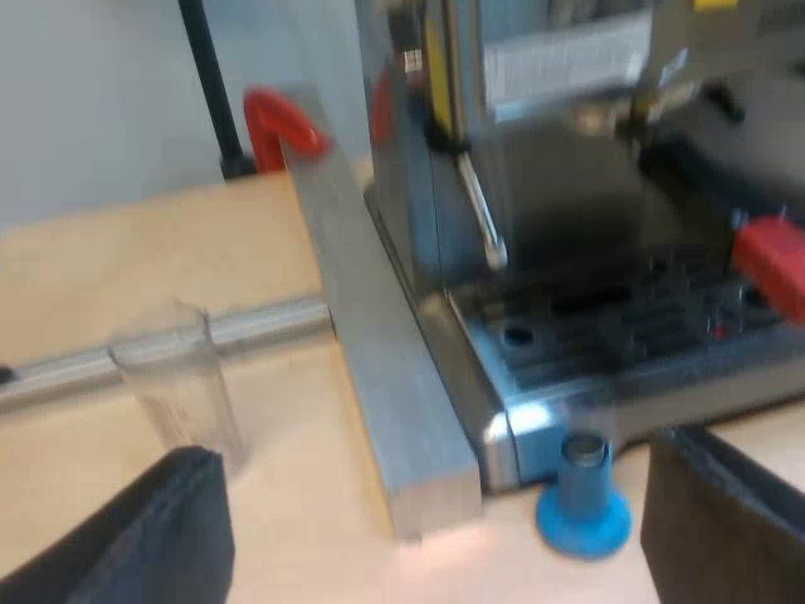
What is the depth value of the dark handle? Use a full sentence. Answer: The camera sees the dark handle at a depth of 12.8 inches.
Estimate the blue tamper's real width, not how big it looks in the image. Use a full sentence. Answer: The span of the blue tamper from edge to edge is 1.8 inches.
Do you think the red clamp or the aluminium bar is closer to the camera? Use a full sentence. Answer: Looking at the red clamp and the aluminium bar, what sits nearer the lens is the aluminium bar.
